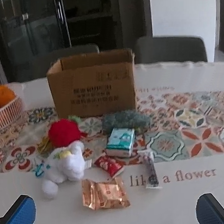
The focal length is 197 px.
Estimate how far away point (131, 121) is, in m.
0.474
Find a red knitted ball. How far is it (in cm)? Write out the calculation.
Location: (64, 133)
Edge pixels: (49, 139), (77, 125)
Apparent span = sqrt((77 - 49)^2 + (139 - 125)^2) = 31 px
Physical span ≈ 7.7 cm
Distance from the camera = focal length * physical span / apparent span = 197 * 7.7 / 31 = 48.9 cm
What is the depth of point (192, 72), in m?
0.750
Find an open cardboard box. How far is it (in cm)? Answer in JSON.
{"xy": [93, 88], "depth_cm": 50.4}
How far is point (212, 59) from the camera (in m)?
1.601
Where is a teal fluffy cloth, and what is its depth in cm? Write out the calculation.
Location: (127, 120)
Edge pixels: (102, 124), (150, 120)
Apparent span = sqrt((150 - 102)^2 + (124 - 120)^2) = 48 px
Physical span ≈ 12.1 cm
Distance from the camera = focal length * physical span / apparent span = 197 * 12.1 / 48 = 49.7 cm
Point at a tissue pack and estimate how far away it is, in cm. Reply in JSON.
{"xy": [120, 141], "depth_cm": 43.7}
